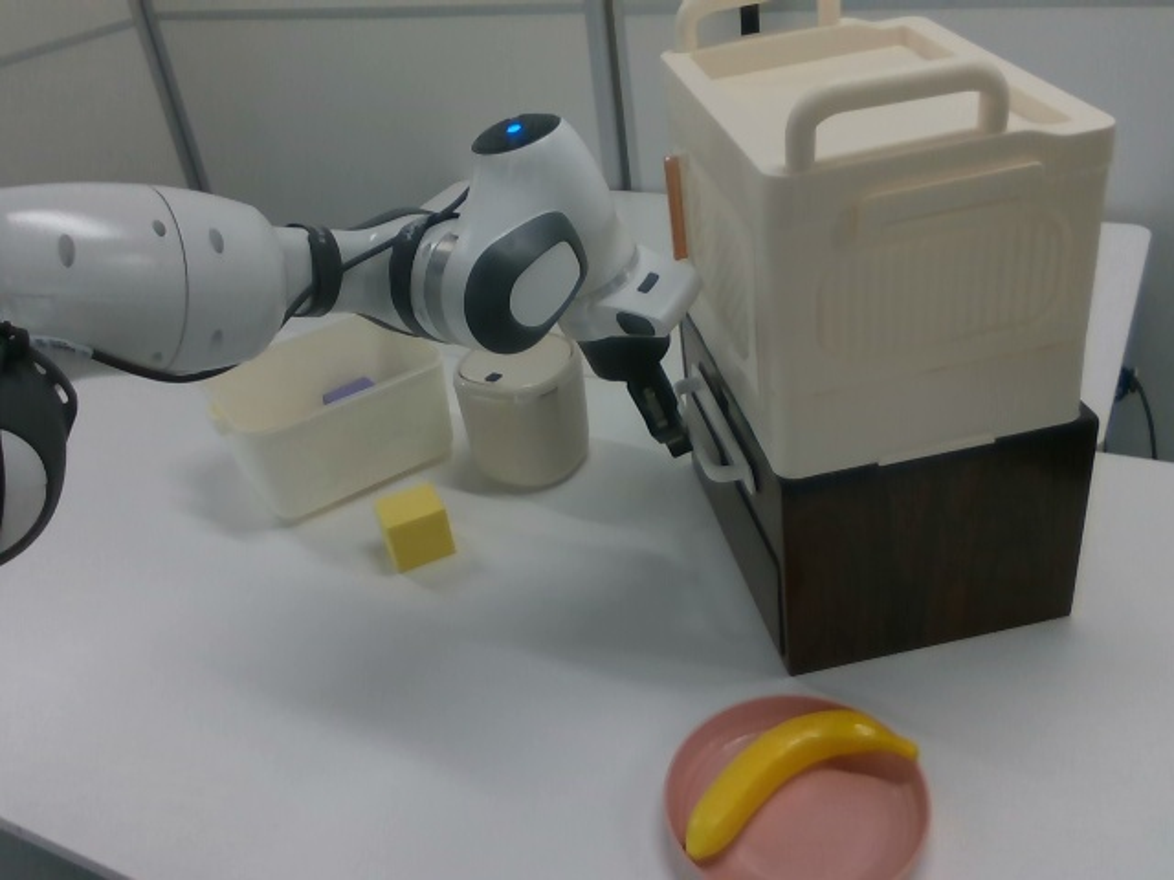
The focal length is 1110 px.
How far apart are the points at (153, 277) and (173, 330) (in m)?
0.032
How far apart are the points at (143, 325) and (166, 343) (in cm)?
1.9
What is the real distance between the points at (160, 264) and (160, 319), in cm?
3.0
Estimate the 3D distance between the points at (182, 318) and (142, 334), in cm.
2.3
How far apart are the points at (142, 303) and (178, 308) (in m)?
0.020
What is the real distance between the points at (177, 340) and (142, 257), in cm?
5.0
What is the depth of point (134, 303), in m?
0.593
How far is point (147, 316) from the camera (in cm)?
60.0
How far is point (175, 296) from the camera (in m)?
0.606
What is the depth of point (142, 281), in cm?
59.3
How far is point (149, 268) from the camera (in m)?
0.595
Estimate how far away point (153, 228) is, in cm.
60.3
